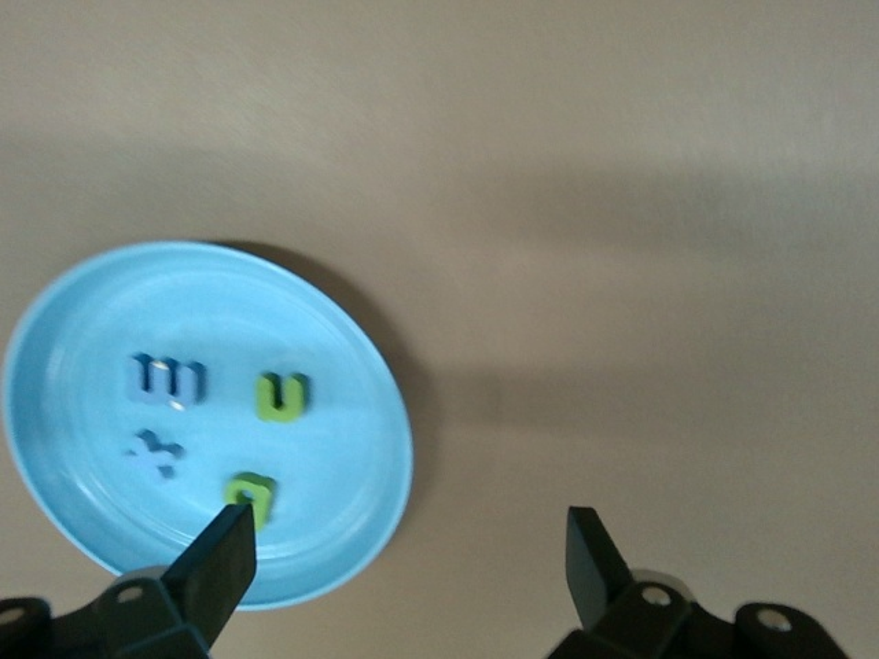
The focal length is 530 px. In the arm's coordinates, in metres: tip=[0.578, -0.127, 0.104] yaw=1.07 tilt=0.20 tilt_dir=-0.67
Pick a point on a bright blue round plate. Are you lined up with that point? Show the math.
Bright blue round plate: pixel (142, 418)
Spot straight below the gripper: (430, 395)
Offset right in the picture ≈ -0.151 m
Offset up in the picture ≈ -0.011 m
Picture right, in the arm's axes = (cos(yaw), sin(yaw)) = (cos(1.07), sin(1.07)) = (0.480, 0.877)
Picture up, in the arm's axes = (-sin(yaw), cos(yaw)) = (-0.877, 0.480)
Move = offset right * picture right + offset up * picture up = -0.151 * (0.480, 0.877) + (-0.011) * (-0.877, 0.480) = (-0.063, -0.138) m
Target = tip + move = (0.578, -0.127) + (-0.063, -0.138) = (0.515, -0.265) m
Length of the move = sqrt((-0.063)^2 + (-0.138)^2) = 0.152 m
Lined up (within 0.02 m)? 0.152 >= 0.02, so no
